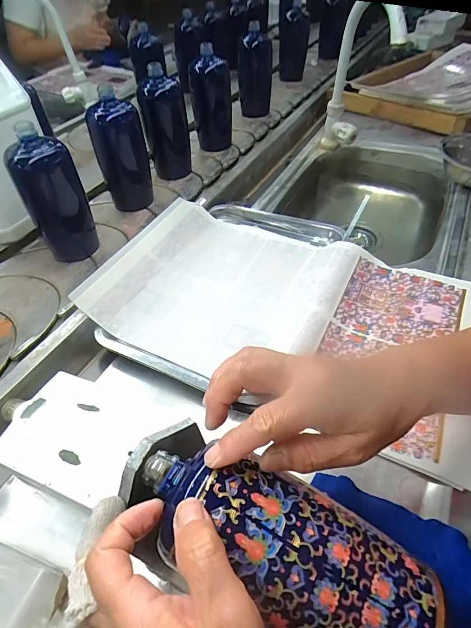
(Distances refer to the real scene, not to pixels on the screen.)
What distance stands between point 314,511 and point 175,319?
0.33 meters

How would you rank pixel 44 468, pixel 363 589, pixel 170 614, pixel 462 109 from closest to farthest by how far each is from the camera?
pixel 170 614, pixel 363 589, pixel 44 468, pixel 462 109

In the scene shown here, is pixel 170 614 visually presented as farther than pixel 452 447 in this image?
No

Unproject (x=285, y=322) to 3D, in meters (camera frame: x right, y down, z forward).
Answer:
(0.065, 0.011, 0.475)

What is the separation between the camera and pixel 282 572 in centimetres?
19.3

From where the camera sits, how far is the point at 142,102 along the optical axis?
0.66 metres

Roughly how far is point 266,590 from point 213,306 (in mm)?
360

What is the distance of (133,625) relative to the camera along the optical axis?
162mm

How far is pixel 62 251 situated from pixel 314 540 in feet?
1.72

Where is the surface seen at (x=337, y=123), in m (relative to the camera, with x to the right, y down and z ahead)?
(0.226, -0.420, 0.793)

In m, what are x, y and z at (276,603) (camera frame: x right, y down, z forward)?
(0.022, 0.154, 0.192)

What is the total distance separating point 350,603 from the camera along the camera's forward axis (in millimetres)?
189

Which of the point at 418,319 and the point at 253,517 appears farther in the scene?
the point at 418,319

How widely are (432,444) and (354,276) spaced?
0.24 meters

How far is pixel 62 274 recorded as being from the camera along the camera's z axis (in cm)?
54.7

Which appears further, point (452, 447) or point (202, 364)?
point (202, 364)

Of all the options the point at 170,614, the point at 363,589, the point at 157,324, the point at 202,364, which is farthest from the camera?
the point at 157,324

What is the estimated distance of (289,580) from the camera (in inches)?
7.57

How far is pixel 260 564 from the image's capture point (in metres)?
0.20

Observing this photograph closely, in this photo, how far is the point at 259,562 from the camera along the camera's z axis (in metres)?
0.20

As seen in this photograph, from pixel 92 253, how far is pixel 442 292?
522 mm

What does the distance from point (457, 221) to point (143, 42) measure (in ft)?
2.83

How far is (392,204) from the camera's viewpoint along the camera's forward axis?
764 millimetres
